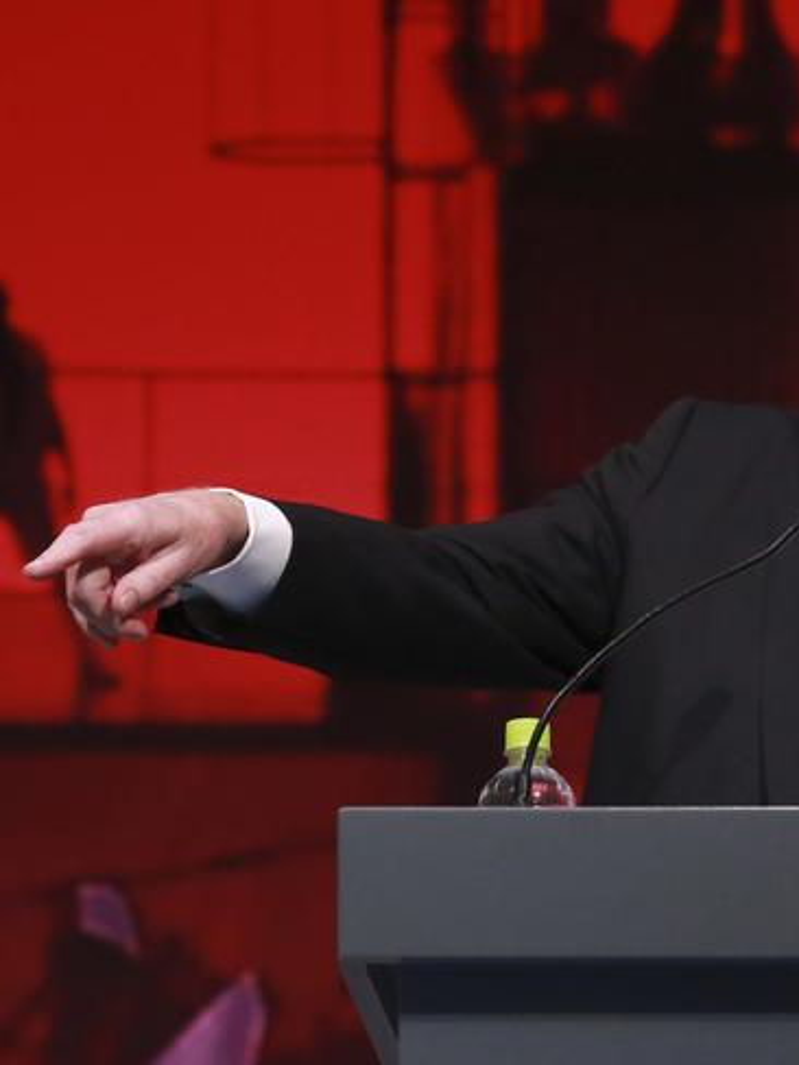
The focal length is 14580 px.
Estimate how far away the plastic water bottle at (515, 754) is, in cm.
866.0
